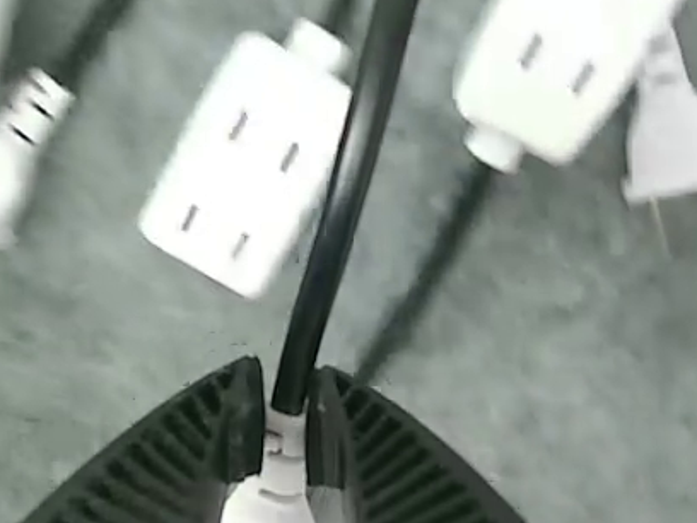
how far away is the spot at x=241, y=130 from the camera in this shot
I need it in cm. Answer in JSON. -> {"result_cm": 16}
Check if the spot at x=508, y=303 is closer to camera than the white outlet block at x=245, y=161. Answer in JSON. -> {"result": false}
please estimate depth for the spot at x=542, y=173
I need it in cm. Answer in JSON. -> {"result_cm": 18}
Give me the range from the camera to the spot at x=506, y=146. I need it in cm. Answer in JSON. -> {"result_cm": 17}
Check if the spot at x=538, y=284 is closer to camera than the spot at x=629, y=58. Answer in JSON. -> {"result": false}
